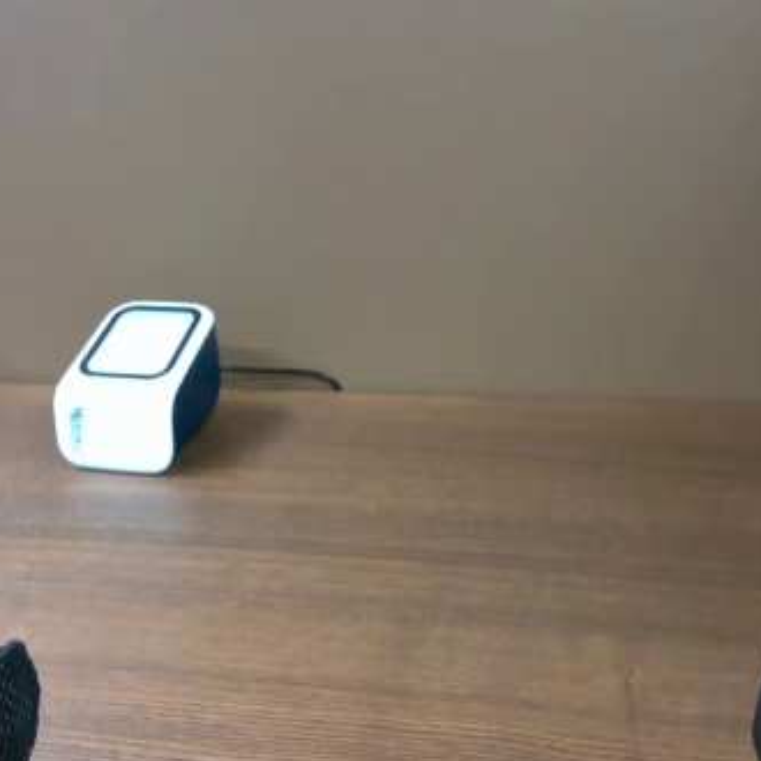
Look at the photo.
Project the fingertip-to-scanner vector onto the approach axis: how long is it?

~39.3 centimetres.

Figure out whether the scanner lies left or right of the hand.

Left.

